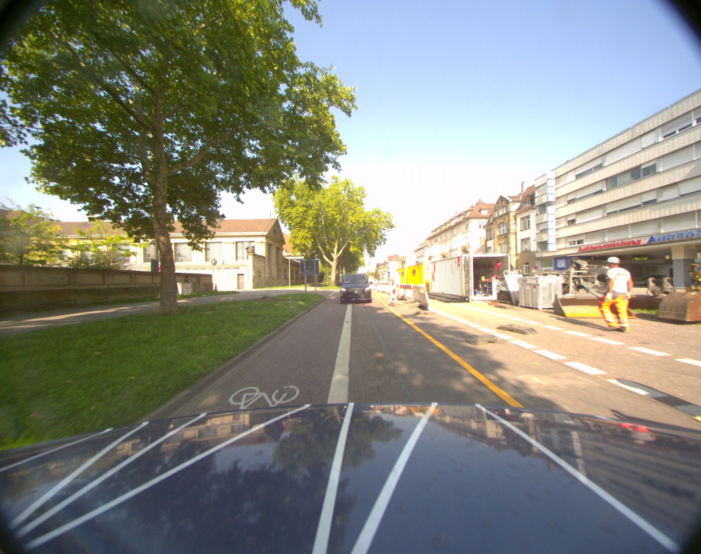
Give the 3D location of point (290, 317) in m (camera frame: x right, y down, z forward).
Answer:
(-2.39, 1.46, 9.54)

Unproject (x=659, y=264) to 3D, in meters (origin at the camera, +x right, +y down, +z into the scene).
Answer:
(39.34, -1.93, 31.45)

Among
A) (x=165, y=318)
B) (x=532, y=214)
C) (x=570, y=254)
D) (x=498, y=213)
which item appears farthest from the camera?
(x=498, y=213)

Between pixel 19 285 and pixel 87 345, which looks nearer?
pixel 87 345

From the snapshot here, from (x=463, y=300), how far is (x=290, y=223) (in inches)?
1203

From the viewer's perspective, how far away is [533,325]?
7595 millimetres

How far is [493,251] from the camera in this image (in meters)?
49.0

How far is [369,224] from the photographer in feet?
138

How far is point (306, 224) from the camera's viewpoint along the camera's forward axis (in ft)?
125

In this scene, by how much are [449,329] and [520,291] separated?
574 centimetres

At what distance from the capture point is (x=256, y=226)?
3721 centimetres

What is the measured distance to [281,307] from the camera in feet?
41.1

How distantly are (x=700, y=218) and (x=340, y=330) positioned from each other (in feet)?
104

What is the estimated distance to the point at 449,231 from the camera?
70580 millimetres

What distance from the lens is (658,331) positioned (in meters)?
6.32

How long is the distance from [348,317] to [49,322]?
33.4 feet

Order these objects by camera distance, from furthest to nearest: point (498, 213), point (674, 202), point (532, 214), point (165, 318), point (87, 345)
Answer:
1. point (498, 213)
2. point (532, 214)
3. point (674, 202)
4. point (165, 318)
5. point (87, 345)

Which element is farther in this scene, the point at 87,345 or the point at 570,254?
the point at 570,254

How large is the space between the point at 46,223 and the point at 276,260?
26.3 metres

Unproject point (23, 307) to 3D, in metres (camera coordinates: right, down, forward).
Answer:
(-12.37, 1.06, 9.29)

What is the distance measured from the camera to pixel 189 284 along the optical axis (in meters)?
18.3

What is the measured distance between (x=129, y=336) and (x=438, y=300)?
1362 centimetres
